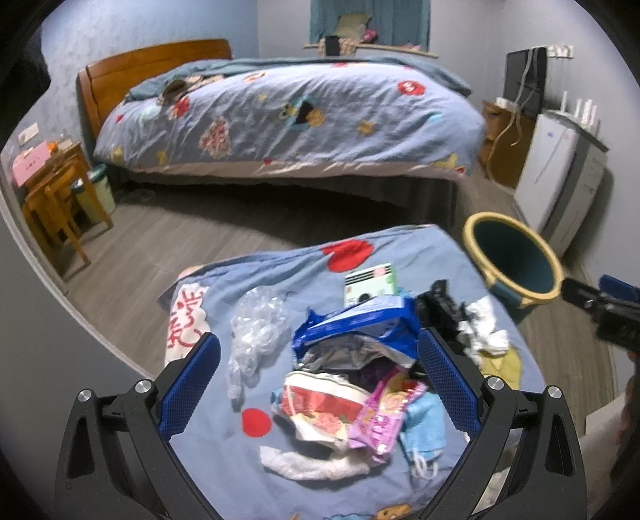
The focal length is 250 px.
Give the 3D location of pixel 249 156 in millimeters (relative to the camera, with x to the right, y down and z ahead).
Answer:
(-229, -346, 714)

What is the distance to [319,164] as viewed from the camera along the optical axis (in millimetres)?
629

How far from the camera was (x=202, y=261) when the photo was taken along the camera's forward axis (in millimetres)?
739

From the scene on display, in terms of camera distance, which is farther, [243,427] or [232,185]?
[232,185]

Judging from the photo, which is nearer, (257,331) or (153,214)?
(257,331)

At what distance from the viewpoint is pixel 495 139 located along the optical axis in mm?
1043

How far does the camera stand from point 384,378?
239 mm

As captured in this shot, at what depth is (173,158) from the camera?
0.831m

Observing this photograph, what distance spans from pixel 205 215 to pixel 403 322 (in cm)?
91.9

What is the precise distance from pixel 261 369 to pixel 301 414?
0.317 feet

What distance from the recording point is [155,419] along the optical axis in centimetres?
5.1

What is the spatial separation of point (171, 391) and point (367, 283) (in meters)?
0.295

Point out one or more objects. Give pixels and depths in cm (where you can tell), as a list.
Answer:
- wooden side table [52, 192]
- white air purifier [560, 180]
- large bed [288, 116]: 62.3 cm
- yellow-rimmed dark bin [516, 256]: 47.5 cm
- blue foil bag [356, 324]: 24.3 cm
- white tissue [484, 332]: 28.0 cm

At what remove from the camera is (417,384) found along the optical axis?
22.7cm

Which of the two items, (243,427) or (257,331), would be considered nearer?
(243,427)

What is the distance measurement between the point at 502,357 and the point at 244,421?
35.3 centimetres

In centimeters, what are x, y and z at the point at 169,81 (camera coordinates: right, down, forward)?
(-90.7, -109.8, 95.3)

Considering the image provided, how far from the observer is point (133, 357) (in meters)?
0.488
